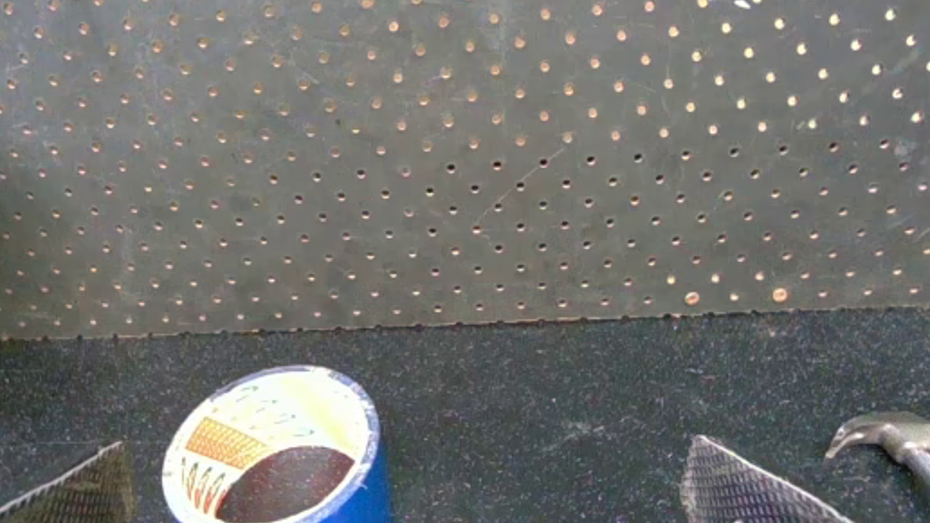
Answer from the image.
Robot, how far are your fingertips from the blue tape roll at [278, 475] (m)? roughly 0.211 m
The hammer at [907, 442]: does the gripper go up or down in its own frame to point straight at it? In the tool frame, pointing straight at the hammer at [907, 442] requires the gripper to move down.
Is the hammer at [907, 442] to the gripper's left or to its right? Going by the photo, right.
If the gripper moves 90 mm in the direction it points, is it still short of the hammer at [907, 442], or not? Yes.
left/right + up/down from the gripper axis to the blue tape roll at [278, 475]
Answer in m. The gripper should go 0.066 m left and 0.152 m down.
